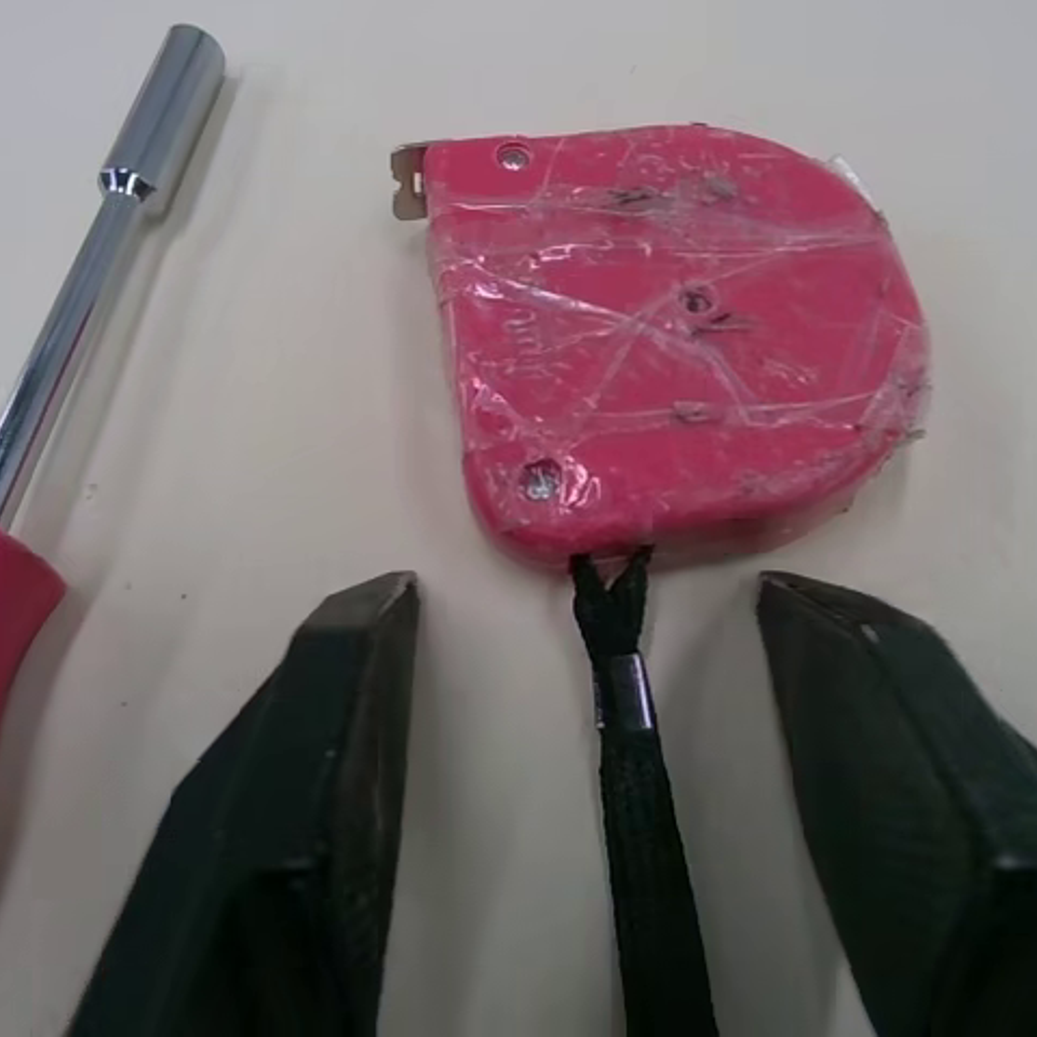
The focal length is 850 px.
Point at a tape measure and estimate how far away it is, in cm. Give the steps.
Location: (679, 357)
Opposite edges: (450, 359), (922, 321)
Apparent span = √((922 - 450)² + (359 - 321)²) = 474 px
True span ≈ 5.7 cm
Depth = focal length × true span / apparent span = 850 × 5.7 / 474 = 10.2 cm
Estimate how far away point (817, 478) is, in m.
0.094
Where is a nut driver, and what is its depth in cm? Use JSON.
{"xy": [42, 411], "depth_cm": 10.9}
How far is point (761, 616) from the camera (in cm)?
10.3
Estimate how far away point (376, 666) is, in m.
0.087
